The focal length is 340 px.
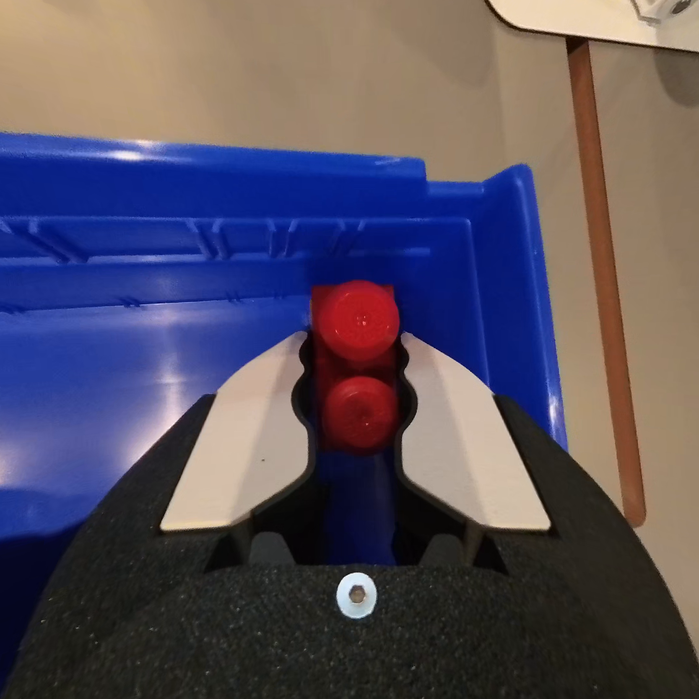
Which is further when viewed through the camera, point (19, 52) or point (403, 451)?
point (19, 52)

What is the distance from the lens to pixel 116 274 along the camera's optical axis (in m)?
0.13

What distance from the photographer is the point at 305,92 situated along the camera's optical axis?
19.7 cm

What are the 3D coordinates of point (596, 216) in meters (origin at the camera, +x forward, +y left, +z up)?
(0.239, -0.175, 0.093)

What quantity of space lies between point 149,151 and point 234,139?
12.7 cm

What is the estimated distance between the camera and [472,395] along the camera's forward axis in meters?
0.09

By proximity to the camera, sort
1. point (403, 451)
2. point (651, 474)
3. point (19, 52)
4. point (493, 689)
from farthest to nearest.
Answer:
1. point (651, 474)
2. point (19, 52)
3. point (403, 451)
4. point (493, 689)

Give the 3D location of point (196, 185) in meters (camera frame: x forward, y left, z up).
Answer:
(0.089, 0.039, 0.042)

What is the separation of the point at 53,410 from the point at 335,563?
15.8cm

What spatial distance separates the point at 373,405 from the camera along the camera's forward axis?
0.10m

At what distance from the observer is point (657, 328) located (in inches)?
9.62

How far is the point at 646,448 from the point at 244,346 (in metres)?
0.28

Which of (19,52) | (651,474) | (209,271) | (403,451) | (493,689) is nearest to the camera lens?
(493,689)

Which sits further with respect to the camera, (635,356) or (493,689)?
(635,356)

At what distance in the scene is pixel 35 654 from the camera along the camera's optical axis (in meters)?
0.04

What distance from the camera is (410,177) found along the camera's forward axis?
0.319ft

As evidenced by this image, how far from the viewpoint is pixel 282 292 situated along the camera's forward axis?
0.575ft

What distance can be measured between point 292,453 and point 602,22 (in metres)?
0.36

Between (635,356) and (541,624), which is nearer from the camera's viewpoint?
(541,624)

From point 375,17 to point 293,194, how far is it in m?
0.19

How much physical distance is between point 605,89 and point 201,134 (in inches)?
11.02

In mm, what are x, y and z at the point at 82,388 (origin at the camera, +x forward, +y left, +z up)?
(160, 124, -19)

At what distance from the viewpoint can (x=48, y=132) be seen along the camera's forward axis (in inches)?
6.60
